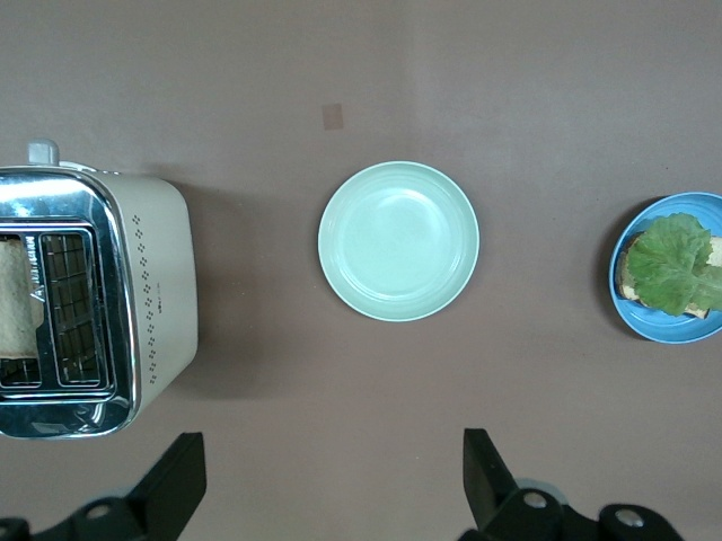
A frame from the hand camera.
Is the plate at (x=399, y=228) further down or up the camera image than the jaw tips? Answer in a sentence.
In the camera image, the plate at (x=399, y=228) appears further up.
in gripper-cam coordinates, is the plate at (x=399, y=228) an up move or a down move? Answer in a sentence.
Go up.
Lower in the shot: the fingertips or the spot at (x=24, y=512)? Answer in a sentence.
The spot at (x=24, y=512) is lower in the shot.
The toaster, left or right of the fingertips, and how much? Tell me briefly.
0.225m left.
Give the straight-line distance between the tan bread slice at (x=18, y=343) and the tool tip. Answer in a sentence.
The fingertips are 0.370m from the tan bread slice at (x=18, y=343).
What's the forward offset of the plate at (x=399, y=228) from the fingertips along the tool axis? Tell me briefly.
About 0.397m, forward only.
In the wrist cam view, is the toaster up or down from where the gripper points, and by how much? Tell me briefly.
Looks like 0.018m up.
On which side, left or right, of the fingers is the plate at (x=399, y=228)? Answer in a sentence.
It's right for the plate at (x=399, y=228).
